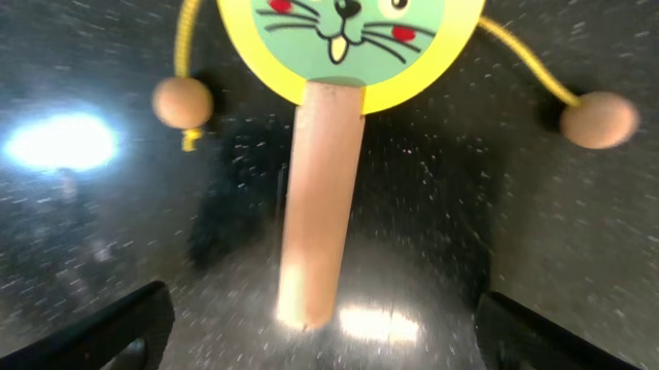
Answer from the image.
<question>If I want the fingers aimed exactly at the cat-faced rattle at <346, 56>, how do I shift them without going forward? A rough figure will do. Write numbers in words.</question>
<answer>Zero centimetres to the right / seven centimetres up.</answer>
